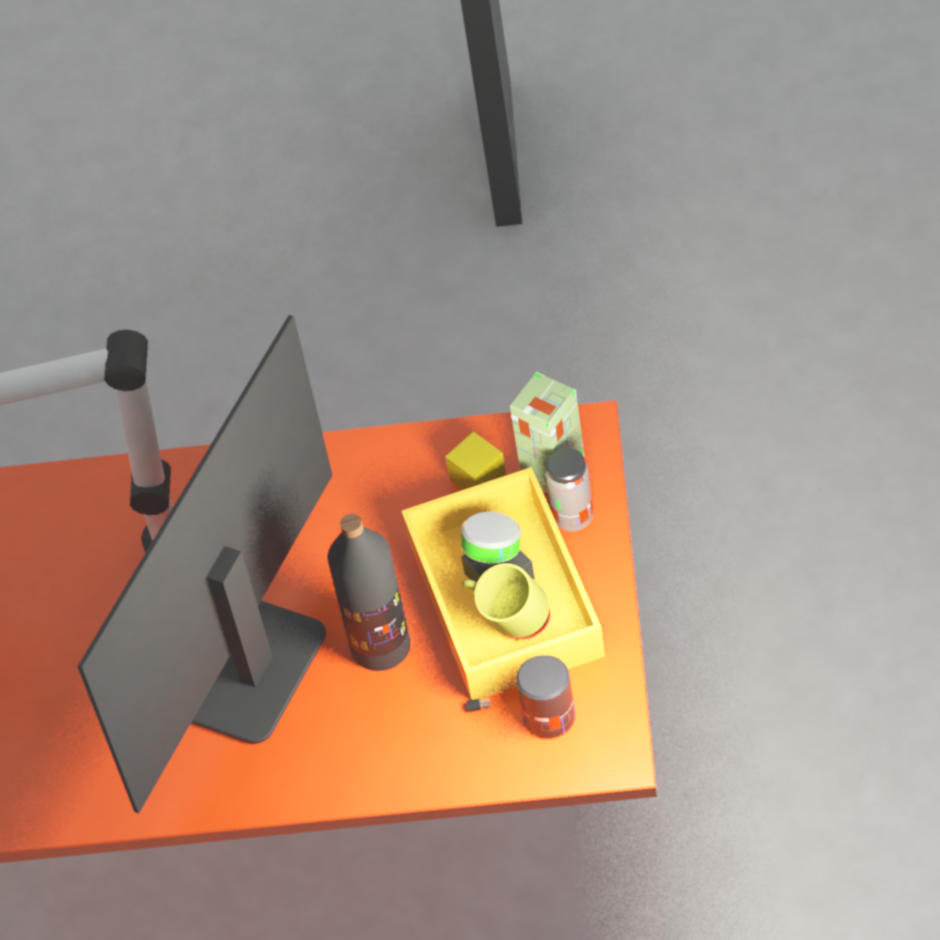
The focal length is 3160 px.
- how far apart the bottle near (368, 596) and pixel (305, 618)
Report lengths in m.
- 0.24 meters
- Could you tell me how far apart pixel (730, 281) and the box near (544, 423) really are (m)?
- 1.32 meters
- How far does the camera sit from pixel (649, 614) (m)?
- 5.36 meters
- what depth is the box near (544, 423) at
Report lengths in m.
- 4.52 meters
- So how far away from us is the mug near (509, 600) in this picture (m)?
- 4.52 meters
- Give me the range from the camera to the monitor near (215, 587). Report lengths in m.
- 4.32 meters
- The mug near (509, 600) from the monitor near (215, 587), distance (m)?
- 0.45 meters
